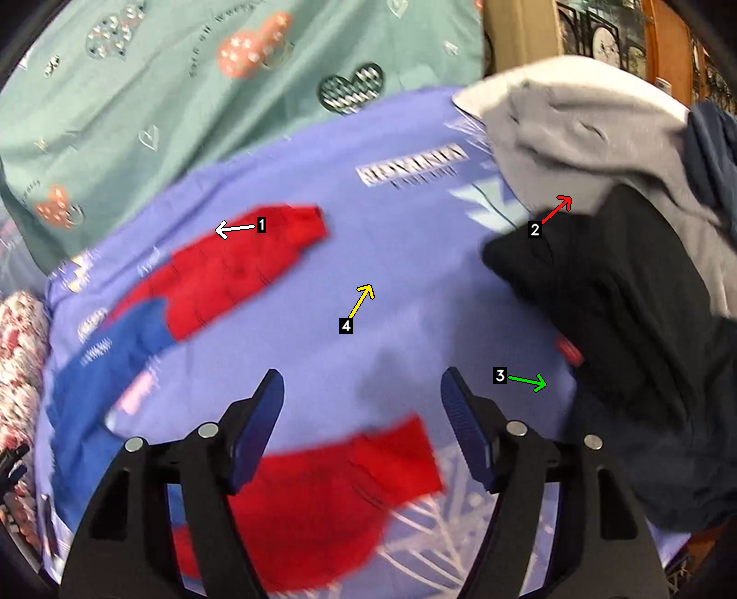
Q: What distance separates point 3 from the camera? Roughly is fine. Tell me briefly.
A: Measured from the camera, point 3 is 20 centimetres away.
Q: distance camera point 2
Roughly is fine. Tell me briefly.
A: The camera is separated from point 2 by 27 centimetres.
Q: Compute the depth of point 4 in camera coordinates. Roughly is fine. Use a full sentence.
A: The distance from the camera to point 4 comes out to 29 centimetres.
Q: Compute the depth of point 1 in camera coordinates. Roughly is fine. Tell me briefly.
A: The scene depth at point 1 is 37 centimetres.
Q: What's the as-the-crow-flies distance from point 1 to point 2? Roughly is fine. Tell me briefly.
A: The straight-line distance between point 1 and point 2 is 48 centimetres.
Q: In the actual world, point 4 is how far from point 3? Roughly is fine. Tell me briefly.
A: Straight-line distance, point 4 to point 3: 19 centimetres.
